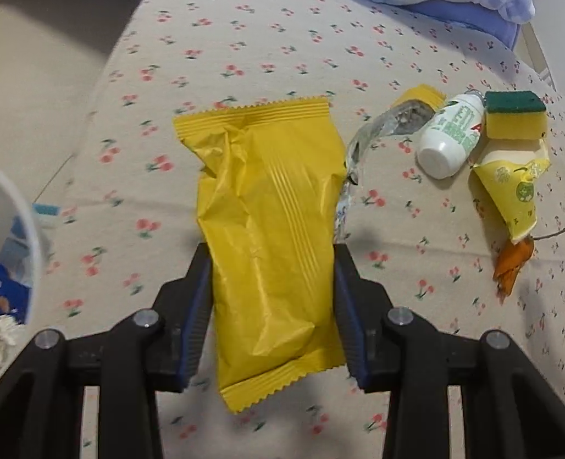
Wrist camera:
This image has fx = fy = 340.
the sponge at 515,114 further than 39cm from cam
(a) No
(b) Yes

(a) No

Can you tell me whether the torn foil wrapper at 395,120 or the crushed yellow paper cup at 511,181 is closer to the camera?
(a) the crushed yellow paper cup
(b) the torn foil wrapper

(b) the torn foil wrapper

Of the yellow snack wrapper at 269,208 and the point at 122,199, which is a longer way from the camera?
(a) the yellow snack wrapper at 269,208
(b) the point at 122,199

(b) the point at 122,199

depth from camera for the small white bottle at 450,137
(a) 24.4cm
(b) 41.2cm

(a) 24.4cm

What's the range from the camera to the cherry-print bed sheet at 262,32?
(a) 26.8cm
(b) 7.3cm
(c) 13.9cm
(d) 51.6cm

(a) 26.8cm

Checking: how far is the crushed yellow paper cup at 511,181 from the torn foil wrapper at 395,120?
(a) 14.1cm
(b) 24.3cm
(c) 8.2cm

(a) 14.1cm

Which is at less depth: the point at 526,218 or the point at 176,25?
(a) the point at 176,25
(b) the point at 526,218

(b) the point at 526,218

